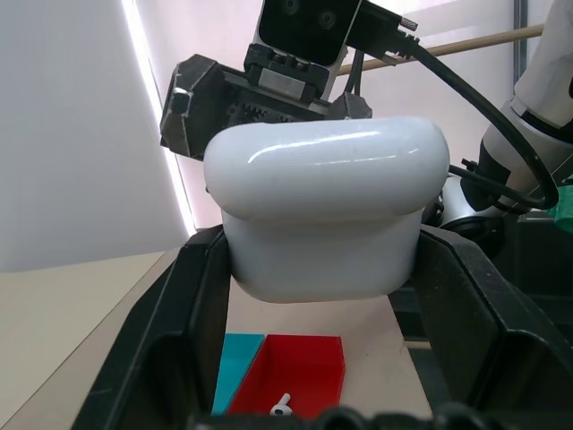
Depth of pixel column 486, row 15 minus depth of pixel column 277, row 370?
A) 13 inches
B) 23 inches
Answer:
B) 23 inches
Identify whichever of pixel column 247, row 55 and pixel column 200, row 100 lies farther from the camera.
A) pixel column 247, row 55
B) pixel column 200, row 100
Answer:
A) pixel column 247, row 55
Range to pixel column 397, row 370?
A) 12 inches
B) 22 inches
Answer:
A) 12 inches
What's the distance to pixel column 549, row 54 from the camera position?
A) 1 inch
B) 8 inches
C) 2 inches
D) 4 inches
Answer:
B) 8 inches
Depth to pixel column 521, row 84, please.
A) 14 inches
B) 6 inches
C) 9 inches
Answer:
C) 9 inches
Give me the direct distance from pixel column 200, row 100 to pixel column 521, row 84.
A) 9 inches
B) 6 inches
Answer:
A) 9 inches
